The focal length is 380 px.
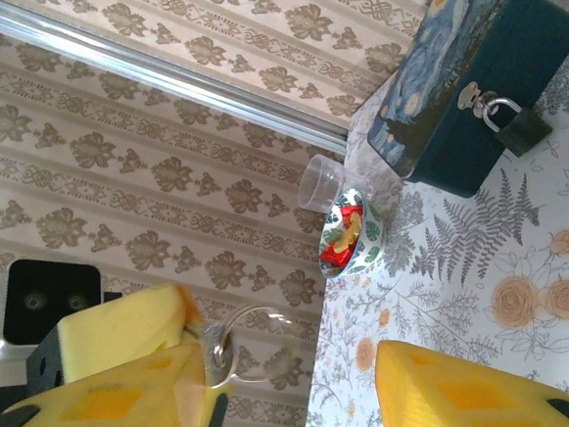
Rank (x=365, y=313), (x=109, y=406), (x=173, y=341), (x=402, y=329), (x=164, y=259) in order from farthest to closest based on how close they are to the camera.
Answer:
(x=164, y=259) > (x=365, y=313) > (x=402, y=329) > (x=173, y=341) > (x=109, y=406)

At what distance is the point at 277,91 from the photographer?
735 mm

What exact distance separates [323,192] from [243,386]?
34.8cm

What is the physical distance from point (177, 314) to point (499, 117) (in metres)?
0.32

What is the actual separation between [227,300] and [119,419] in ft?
2.00

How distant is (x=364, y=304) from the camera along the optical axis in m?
0.50

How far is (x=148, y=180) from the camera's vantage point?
668 mm

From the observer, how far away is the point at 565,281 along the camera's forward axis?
0.26 meters

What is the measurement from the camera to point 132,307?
0.376 ft

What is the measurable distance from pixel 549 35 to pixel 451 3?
9.5 centimetres

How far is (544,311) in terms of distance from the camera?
0.875 feet

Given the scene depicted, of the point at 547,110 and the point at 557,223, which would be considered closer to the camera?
the point at 557,223

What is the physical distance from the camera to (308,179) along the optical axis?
0.60 meters

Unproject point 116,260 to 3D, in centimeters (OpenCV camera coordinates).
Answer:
(-27.2, 7.7, 61.5)

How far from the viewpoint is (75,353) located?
0.11m

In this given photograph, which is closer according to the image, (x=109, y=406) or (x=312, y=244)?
(x=109, y=406)

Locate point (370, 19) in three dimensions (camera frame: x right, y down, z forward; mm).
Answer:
(123, -278, 545)

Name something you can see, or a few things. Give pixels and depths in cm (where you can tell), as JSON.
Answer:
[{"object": "padlock", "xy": [518, 131], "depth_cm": 30.7}, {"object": "wine glass", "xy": [236, 344]}]
